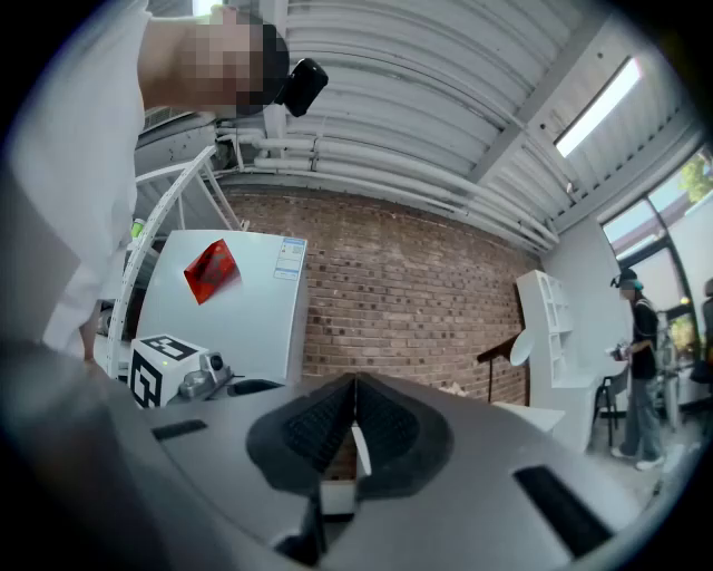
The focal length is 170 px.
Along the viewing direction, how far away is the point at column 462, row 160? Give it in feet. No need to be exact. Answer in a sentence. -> Seen from the camera, the point at column 462, row 160 lies at a depth of 4ft.
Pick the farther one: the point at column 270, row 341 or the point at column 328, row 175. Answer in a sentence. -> Between the point at column 328, row 175 and the point at column 270, row 341, the one that lies farther from the camera is the point at column 328, row 175.
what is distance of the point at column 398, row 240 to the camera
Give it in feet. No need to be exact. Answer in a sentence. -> In this image, the depth of the point at column 398, row 240 is roughly 4ft.
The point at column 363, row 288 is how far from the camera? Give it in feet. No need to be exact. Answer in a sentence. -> In camera coordinates, the point at column 363, row 288 has a depth of 4ft.
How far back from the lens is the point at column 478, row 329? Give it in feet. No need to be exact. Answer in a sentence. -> The camera is separated from the point at column 478, row 329 by 4ft.
